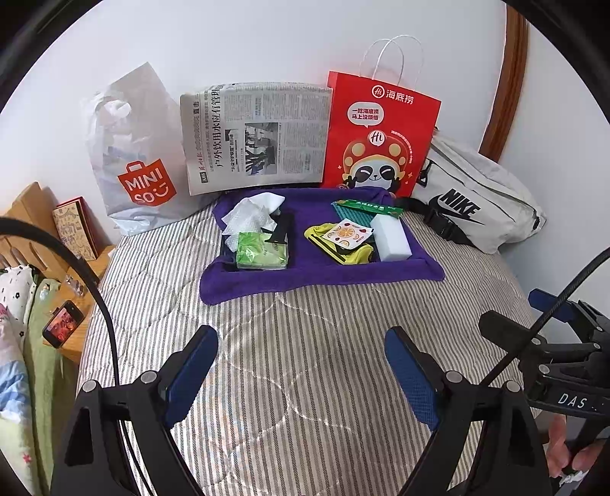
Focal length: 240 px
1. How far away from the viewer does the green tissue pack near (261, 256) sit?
About 12.9 inches
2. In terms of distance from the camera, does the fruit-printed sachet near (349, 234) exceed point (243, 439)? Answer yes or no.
Yes
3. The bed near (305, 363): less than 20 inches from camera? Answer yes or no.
Yes
